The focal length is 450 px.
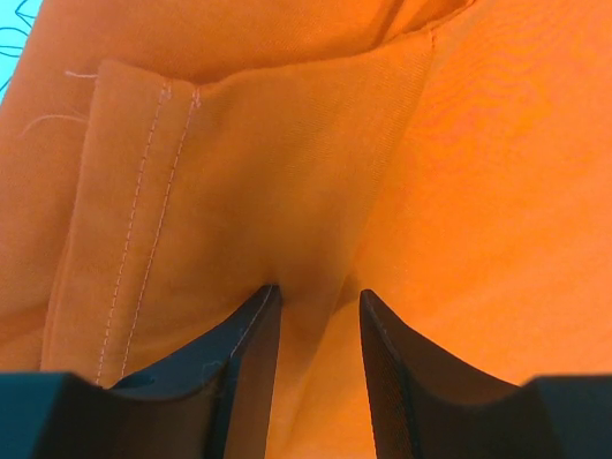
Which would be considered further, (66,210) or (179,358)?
(66,210)

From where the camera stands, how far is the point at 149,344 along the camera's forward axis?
14.1 centimetres

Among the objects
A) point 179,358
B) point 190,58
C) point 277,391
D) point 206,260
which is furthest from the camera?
point 277,391

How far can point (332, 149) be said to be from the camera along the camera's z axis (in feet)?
0.39

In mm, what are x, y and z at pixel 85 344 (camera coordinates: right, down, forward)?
(-66, 34, 135)

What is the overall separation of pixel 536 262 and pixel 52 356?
164 millimetres

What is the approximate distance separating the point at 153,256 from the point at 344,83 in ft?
0.23

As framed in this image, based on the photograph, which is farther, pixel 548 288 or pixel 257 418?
pixel 548 288

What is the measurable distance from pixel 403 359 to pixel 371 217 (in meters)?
0.06

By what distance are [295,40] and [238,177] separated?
0.04 metres

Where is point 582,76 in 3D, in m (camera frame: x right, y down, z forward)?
(0.080, -0.044, 0.127)

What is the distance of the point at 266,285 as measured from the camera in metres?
0.14

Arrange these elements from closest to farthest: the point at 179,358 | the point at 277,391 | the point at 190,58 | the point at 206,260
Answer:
the point at 179,358, the point at 190,58, the point at 206,260, the point at 277,391

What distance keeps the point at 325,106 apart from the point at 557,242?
0.10m

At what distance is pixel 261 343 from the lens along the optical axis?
105mm

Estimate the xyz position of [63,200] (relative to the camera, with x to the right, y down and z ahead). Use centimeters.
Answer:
(-6.5, -0.8, 12.3)

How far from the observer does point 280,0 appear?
106mm

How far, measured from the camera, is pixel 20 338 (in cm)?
14.2

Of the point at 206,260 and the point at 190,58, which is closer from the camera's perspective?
the point at 190,58

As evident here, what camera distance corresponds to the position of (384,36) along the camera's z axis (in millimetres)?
113

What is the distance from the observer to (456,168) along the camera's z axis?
0.445ft

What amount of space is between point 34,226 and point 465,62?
12.5 centimetres

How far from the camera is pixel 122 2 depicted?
10.2 centimetres
